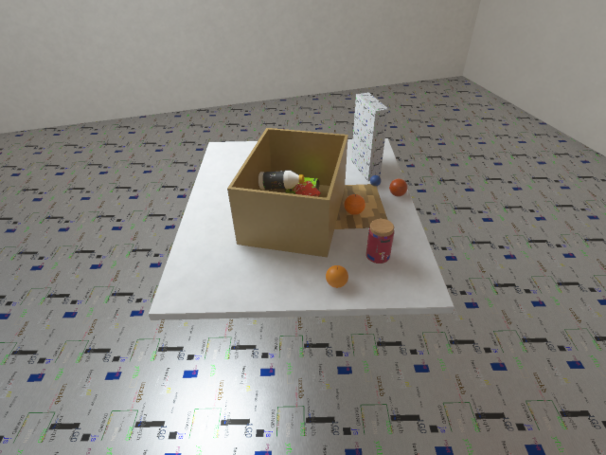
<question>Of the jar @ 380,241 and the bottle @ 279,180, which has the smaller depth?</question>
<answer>Of the jar @ 380,241 and the bottle @ 279,180, the lower depth value goes to the jar.</answer>
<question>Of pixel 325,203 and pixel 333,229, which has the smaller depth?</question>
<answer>Of pixel 325,203 and pixel 333,229, the lower depth value goes to pixel 325,203.</answer>
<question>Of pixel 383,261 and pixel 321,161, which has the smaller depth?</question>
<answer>Of pixel 383,261 and pixel 321,161, the lower depth value goes to pixel 383,261.</answer>
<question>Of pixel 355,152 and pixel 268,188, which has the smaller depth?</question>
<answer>Of pixel 355,152 and pixel 268,188, the lower depth value goes to pixel 268,188.</answer>
